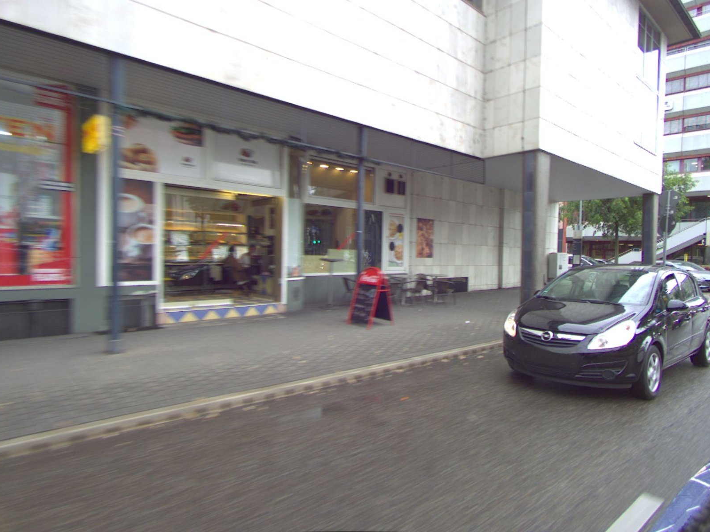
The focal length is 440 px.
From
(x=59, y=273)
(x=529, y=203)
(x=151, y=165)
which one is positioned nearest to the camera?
(x=59, y=273)

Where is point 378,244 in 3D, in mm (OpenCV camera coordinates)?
(669, -589, 12403)

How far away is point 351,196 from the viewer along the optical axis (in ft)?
43.2

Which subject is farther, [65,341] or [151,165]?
[151,165]

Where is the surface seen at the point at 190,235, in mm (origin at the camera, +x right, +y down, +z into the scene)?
(-4647, -842, 12403)

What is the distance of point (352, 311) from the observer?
849cm

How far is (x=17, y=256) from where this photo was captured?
642 centimetres

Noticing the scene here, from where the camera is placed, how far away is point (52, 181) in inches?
258

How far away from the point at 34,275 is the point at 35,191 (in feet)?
5.98

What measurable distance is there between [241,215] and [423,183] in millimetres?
5615

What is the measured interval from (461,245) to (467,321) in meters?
6.23

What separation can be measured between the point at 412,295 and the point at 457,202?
3755 millimetres

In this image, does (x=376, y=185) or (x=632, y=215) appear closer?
(x=376, y=185)

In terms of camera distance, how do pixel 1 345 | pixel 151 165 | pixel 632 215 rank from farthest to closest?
pixel 632 215 → pixel 151 165 → pixel 1 345

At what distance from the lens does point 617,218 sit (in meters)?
29.2

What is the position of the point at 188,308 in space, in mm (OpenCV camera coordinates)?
(-3028, 750, 8027)

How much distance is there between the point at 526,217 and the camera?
10628 mm

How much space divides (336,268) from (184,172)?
4.86 metres

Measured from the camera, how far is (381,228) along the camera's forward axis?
12.4 meters

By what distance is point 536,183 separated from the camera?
10460mm

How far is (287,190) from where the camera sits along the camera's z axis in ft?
33.6

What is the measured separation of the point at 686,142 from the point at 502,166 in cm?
3625

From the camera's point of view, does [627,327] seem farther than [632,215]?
No
